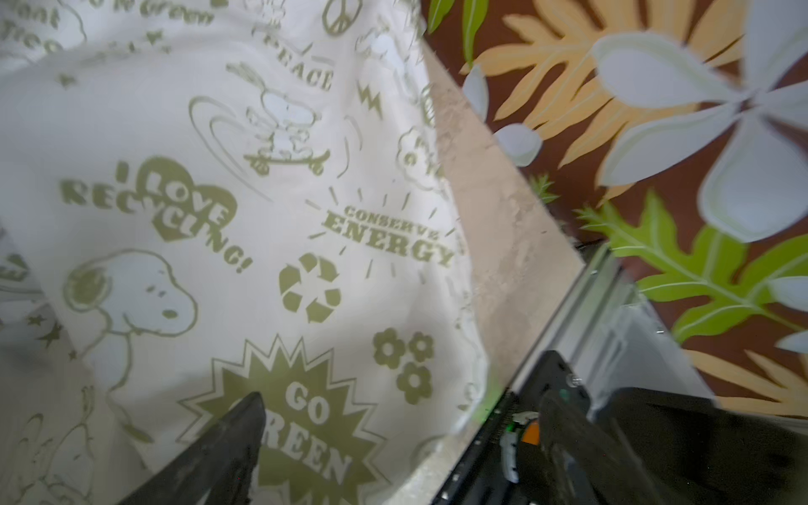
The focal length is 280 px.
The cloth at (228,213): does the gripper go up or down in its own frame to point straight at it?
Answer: up
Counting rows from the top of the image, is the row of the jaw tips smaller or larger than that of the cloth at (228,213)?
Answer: larger
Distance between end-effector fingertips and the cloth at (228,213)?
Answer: 12.9 cm
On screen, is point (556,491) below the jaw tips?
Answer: yes
